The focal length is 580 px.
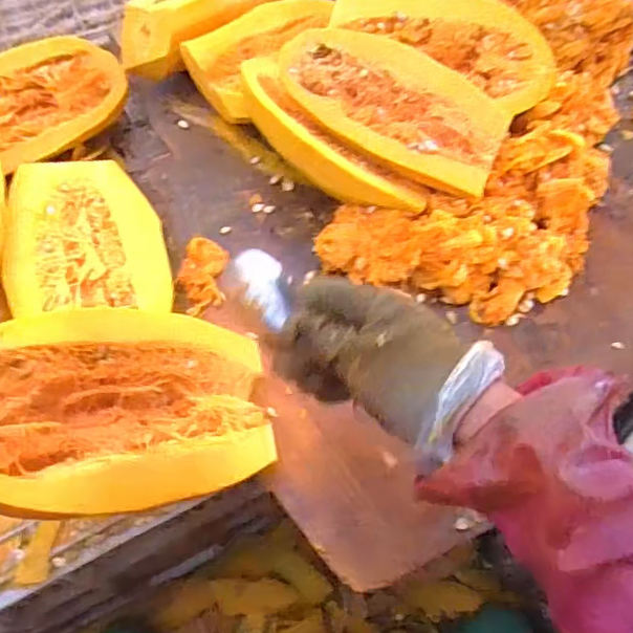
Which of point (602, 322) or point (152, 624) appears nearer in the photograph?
point (602, 322)

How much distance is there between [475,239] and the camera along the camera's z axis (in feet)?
1.541

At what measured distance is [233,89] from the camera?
54.4 cm

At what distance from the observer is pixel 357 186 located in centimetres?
49.9

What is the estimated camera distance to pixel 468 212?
49.9cm

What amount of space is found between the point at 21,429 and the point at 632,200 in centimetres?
55.1

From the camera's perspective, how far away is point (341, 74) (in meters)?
0.506

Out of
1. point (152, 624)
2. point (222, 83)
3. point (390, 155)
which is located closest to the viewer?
point (390, 155)

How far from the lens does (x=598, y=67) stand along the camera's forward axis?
0.603 metres

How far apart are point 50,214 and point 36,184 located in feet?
0.108

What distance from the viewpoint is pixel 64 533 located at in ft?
1.386

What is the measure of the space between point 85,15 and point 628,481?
75.4cm

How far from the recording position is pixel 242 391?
43.4 centimetres

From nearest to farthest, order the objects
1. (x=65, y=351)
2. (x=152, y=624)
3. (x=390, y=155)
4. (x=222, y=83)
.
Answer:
(x=65, y=351), (x=390, y=155), (x=222, y=83), (x=152, y=624)

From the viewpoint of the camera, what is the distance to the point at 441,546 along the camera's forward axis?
16.64 inches

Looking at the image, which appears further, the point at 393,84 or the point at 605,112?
the point at 605,112

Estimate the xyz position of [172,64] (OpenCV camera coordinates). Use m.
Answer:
(-0.140, -0.244, 0.563)

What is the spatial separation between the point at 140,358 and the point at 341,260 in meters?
0.199

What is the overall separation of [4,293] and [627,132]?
23.78 inches

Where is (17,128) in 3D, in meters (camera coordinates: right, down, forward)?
(-0.281, -0.177, 0.545)

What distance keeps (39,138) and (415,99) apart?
34.7 centimetres

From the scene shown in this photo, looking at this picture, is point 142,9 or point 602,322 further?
point 142,9

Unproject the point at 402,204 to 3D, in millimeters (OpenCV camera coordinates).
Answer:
(74, -95, 496)
